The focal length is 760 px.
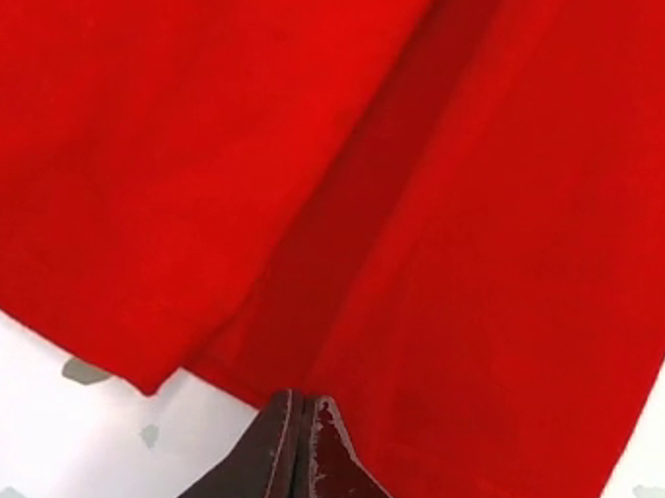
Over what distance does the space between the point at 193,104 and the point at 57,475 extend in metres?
0.101

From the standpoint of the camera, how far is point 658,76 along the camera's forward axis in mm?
182

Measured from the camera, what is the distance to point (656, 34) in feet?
0.595

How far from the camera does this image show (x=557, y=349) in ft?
0.616

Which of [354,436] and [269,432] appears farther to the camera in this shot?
[354,436]

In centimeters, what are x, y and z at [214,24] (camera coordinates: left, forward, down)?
(2.7, 17.9, -5.2)

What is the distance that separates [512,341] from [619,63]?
72 millimetres

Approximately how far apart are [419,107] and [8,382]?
12.4cm

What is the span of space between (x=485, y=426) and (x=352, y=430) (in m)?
0.033

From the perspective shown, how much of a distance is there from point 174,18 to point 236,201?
0.044 metres

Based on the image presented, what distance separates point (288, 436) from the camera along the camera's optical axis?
0.115 meters

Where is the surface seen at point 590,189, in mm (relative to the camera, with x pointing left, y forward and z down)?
(-63, 184, -14)

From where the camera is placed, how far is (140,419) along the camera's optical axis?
193 mm

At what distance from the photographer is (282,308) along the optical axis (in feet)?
0.616

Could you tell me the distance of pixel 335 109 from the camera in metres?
0.180

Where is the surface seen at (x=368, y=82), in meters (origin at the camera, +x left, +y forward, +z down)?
(-0.009, 0.180, -0.039)

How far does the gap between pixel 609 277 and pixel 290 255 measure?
79mm

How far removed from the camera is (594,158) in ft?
0.603

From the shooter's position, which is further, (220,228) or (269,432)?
(220,228)

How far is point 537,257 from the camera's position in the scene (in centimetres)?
18.6
